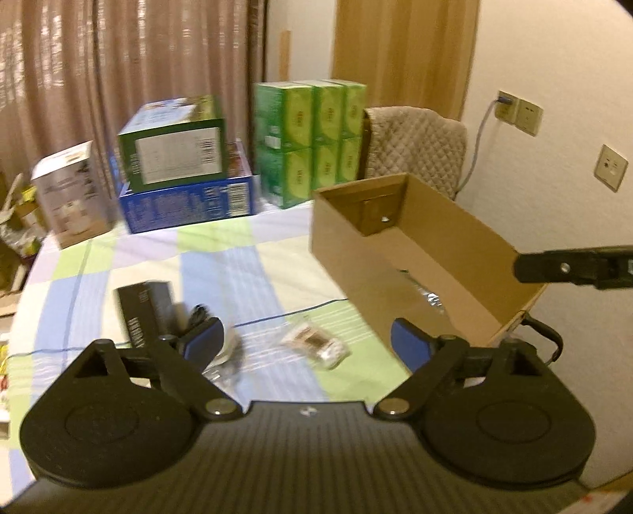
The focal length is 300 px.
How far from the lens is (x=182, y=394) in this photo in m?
0.06

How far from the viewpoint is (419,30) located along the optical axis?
622 millimetres

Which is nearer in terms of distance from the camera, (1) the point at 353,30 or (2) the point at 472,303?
(2) the point at 472,303

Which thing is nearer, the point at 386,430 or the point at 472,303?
the point at 386,430

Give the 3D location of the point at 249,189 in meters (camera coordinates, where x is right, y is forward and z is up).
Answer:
(-0.119, 0.578, 0.124)

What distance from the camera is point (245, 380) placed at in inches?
13.63

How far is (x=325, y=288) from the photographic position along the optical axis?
477 mm

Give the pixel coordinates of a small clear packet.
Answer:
(317, 344)

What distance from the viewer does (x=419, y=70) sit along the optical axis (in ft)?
2.33

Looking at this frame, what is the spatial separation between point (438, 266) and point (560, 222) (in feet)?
1.52

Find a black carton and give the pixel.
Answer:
[144, 312]

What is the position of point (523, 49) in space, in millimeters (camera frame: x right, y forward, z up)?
(622, 526, 582)

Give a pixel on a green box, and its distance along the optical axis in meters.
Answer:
(174, 154), 0.482 meters

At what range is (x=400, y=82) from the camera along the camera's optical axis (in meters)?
0.72

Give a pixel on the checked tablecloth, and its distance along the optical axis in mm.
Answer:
[222, 253], 521 mm

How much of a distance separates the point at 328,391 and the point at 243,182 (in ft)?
1.35

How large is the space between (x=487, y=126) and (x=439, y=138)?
18.0 centimetres

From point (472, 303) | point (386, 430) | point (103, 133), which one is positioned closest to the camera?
point (386, 430)

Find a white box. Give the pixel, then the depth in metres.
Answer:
[71, 198], 0.447 metres

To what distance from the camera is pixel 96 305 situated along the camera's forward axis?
39.8cm

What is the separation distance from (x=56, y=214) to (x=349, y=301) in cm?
60.3

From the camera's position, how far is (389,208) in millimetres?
567

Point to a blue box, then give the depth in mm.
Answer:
(190, 206), 556 mm
